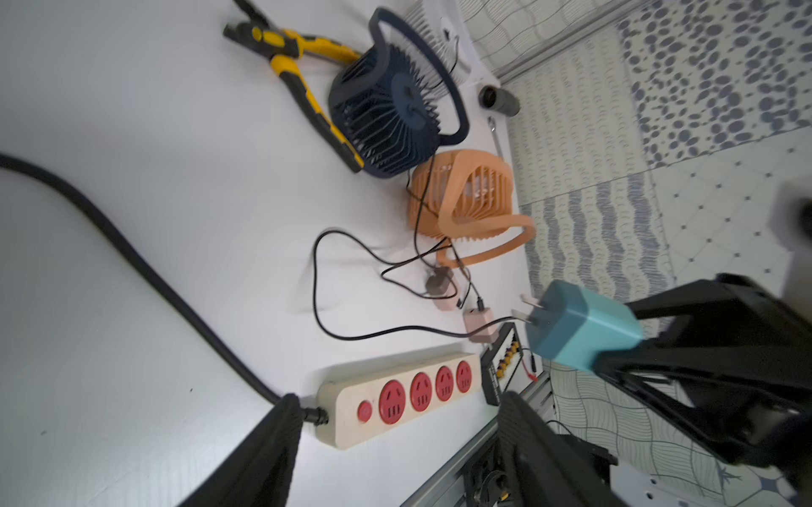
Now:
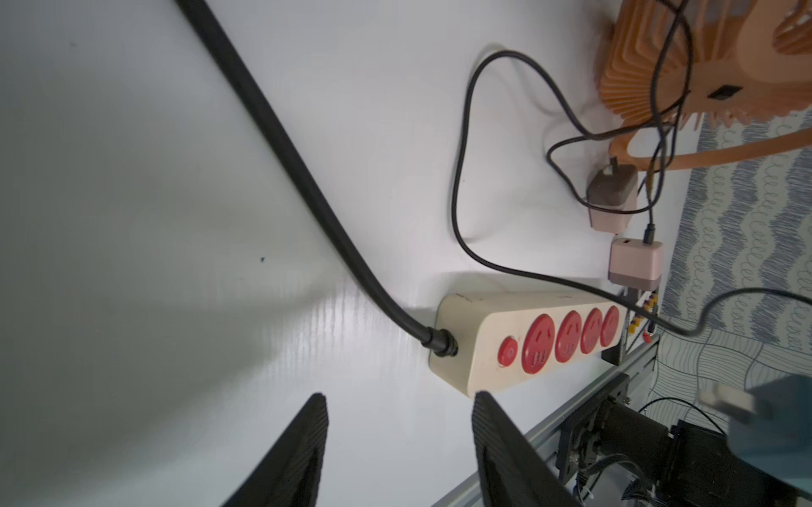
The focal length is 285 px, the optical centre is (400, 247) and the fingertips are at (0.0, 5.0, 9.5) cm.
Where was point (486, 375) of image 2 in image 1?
[350, 431]
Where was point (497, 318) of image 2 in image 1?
[350, 390]
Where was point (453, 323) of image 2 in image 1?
[324, 401]
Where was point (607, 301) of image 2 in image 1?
[458, 358]
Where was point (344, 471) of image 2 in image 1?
out of view
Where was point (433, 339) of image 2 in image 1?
[309, 414]
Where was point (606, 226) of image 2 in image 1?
[445, 307]
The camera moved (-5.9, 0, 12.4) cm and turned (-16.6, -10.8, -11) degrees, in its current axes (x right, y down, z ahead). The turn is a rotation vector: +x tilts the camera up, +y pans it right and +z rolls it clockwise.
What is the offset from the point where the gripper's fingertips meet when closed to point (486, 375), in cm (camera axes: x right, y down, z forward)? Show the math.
Same point in image 1: (350, 431)
Lens distortion: small
Without the rotation = (350, 431) rotated by (16.6, 10.8, 11) degrees = (385, 322)
Disparity in x = 385 - 486 = -101 px
Pixels from centre = 385 - 400 = -15 px
Depth = (focal length * move right - pixels from centre * move ahead) / disparity = (285 * (-5.9) - (-15) * 12.4) / (-101) = (-1681.5 - (-186)) / (-101) = -1495.5 / (-101) = 14.8 cm
Right of the camera ≈ 4.4 cm
Down from the camera ≈ 6.3 cm
From the fingertips = (right, down, depth) - fingertips = (4.4, 6.3, 14.8) - (0.0, 5.0, 9.5) = (4.4, 1.3, 5.3) cm
Between the fingers? no
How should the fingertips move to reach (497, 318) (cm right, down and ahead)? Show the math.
Same point in image 1: (350, 390)
Lens distortion: small
Without the rotation = (350, 390) rotated by (16.6, 10.8, 11) degrees = (390, 290)
Disparity in x = 390 - 497 = -107 px
Pixels from centre = 390 - 400 = -10 px
Depth = (focal length * move right - pixels from centre * move ahead) / disparity = (285 * (-5.9) - (-10) * 12.4) / (-107) = (-1681.5 - (-124)) / (-107) = -1557.5 / (-107) = 14.6 cm
Right of the camera ≈ 5.0 cm
Down from the camera ≈ 3.4 cm
From the fingertips = (right, down, depth) - fingertips = (5.0, 3.4, 14.6) - (0.0, 5.0, 9.5) = (5.0, -1.6, 5.1) cm
Between the fingers? no
